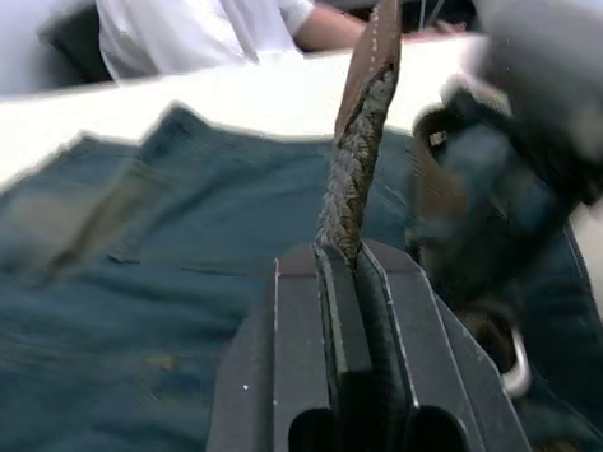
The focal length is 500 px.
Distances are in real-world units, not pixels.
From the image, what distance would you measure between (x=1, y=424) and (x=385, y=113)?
0.23 m

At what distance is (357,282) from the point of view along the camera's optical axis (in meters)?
0.08

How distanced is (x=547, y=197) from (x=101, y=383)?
0.21 meters

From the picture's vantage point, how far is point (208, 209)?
1.223 ft

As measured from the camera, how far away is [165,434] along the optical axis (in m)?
0.20

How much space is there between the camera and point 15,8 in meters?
0.87

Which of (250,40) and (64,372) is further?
(250,40)

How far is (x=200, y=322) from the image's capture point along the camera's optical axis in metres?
0.27

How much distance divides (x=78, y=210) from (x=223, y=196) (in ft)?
0.39

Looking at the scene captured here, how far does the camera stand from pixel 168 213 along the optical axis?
1.220 feet

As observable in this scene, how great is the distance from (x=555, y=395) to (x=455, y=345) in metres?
0.15

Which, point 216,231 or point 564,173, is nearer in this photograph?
point 564,173

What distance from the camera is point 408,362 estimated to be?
0.06 m

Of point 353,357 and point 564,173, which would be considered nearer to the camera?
point 353,357

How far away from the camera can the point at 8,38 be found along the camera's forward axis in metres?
0.85

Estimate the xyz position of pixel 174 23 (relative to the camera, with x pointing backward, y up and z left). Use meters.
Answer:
(-0.814, 0.320, 0.202)

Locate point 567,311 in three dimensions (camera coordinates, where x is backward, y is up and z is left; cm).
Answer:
(-21.5, -3.7, -11.5)

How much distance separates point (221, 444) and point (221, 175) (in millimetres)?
360

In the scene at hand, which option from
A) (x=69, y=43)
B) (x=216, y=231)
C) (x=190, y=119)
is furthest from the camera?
(x=69, y=43)

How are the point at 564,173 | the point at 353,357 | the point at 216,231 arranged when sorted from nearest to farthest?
the point at 353,357
the point at 564,173
the point at 216,231

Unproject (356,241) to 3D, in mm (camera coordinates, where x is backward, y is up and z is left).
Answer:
(-88, -3, -9)

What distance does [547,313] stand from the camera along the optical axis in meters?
0.21

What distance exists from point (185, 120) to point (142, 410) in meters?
0.31
